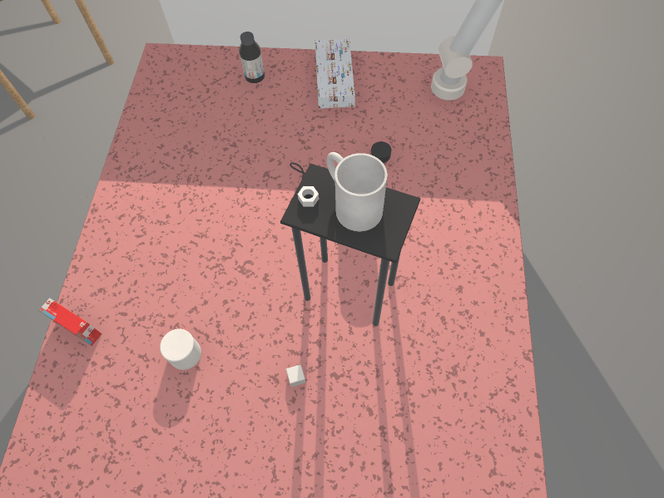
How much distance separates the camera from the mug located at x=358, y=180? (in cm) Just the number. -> 73
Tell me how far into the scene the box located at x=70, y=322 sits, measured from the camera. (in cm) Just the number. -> 91
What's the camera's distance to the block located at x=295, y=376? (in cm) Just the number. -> 90
